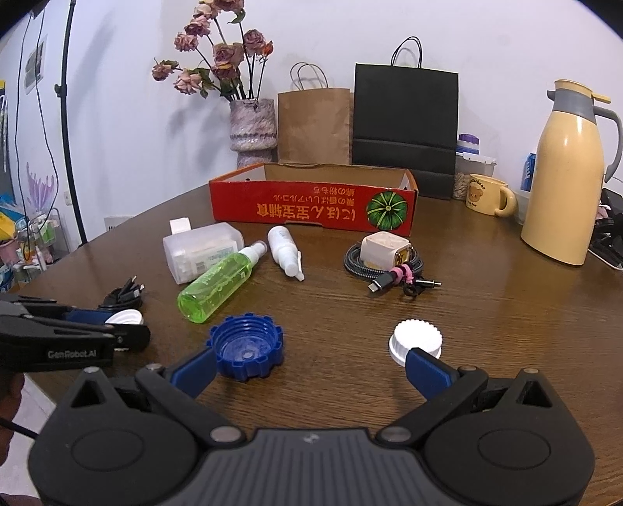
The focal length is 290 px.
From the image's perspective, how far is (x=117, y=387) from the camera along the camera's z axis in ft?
0.231

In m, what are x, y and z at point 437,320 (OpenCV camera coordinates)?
(0.111, 0.035, 0.239)

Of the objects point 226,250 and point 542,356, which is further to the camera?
point 226,250

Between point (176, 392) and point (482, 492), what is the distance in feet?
0.250

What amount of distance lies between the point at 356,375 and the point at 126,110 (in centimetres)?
126.3

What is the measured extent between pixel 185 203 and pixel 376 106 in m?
0.497

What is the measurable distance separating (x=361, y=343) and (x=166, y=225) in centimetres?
42.0

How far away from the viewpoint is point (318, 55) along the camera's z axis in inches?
24.71

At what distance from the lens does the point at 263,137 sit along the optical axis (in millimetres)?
697

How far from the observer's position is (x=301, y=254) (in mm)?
350

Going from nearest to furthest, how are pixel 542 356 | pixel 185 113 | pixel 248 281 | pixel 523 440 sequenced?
pixel 523 440
pixel 542 356
pixel 248 281
pixel 185 113

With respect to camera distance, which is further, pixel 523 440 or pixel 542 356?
pixel 542 356

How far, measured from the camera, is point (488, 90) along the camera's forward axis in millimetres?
548

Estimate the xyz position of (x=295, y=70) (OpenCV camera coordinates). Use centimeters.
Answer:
(-4.9, -60.3, 66.6)

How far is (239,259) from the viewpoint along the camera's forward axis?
0.278 meters

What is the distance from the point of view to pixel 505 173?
650 mm

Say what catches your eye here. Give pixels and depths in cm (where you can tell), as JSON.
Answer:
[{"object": "blue notched lid", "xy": [246, 345], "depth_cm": 19.9}, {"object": "ribbed white cap", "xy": [417, 341]}]

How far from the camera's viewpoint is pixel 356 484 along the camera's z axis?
41mm
